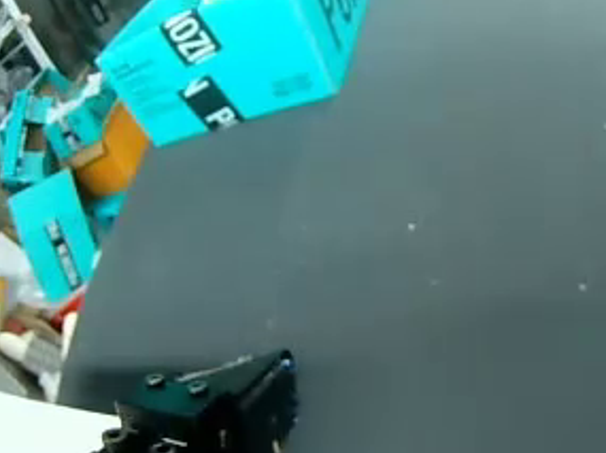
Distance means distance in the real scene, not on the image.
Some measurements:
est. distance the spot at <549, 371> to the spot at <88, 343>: 44.8cm
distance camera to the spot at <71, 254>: 148.9cm
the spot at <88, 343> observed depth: 44.9cm
